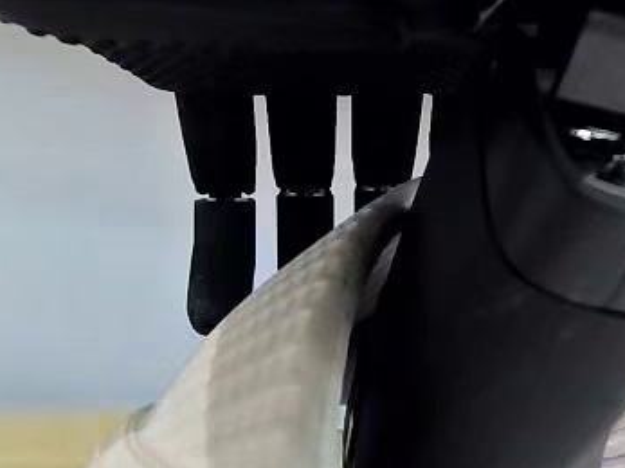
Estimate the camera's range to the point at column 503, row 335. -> It's roughly 6.1 centimetres from the lens.
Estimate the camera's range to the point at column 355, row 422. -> It's roughly 9.2 centimetres from the lens.
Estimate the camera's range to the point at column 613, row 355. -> It's roughly 5.9 centimetres from the lens.
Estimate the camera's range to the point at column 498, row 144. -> It's roughly 5.4 centimetres from the lens.
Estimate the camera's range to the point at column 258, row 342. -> It's roughly 7.3 centimetres from the lens.
